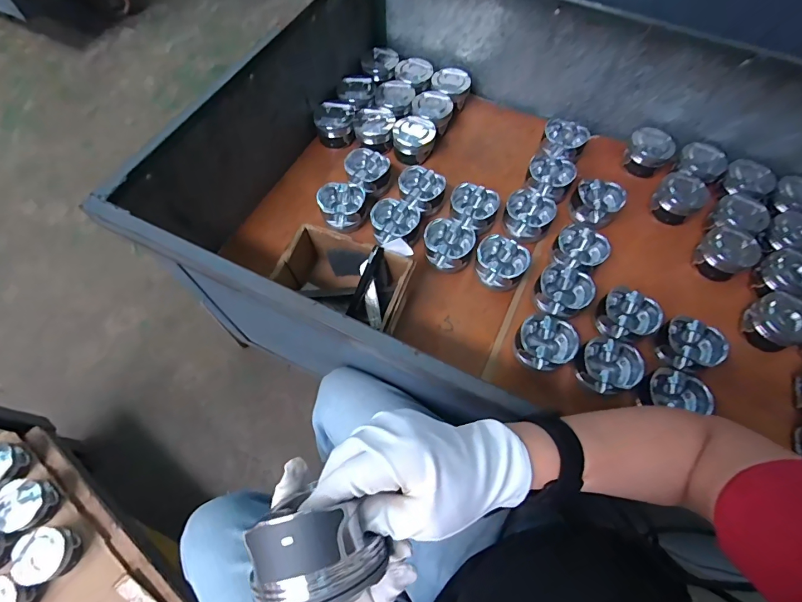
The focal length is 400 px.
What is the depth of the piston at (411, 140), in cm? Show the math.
Endpoints: (412, 115), (412, 165)
Actual size ≈ 10.0 cm
Apparent size = 165 − 115 = 50 px
Distance from the camera = focal length × actual size ÷ apparent size = 400 × 10.0 ÷ 50 = 80.0 cm
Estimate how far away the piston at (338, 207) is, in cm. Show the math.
Endpoints: (315, 199), (366, 199)
Actual size ≈ 9.4 cm
Apparent size = 366 − 315 = 51 px
Distance from the camera = focal length × actual size ÷ apparent size = 400 × 9.4 ÷ 51 = 73.7 cm
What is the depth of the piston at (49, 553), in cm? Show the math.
Endpoints: (10, 575), (79, 536)
Actual size ≈ 14.2 cm
Apparent size = √((79 − 10)² + (575 − 536)²) = 79 px
Distance from the camera = focal length × actual size ÷ apparent size = 400 × 14.2 ÷ 79 = 71.9 cm
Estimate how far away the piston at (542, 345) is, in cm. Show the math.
Endpoints: (514, 342), (580, 342)
Actual size ≈ 10.1 cm
Apparent size = 580 − 514 = 66 px
Distance from the camera = focal length × actual size ÷ apparent size = 400 × 10.1 ÷ 66 = 61.2 cm
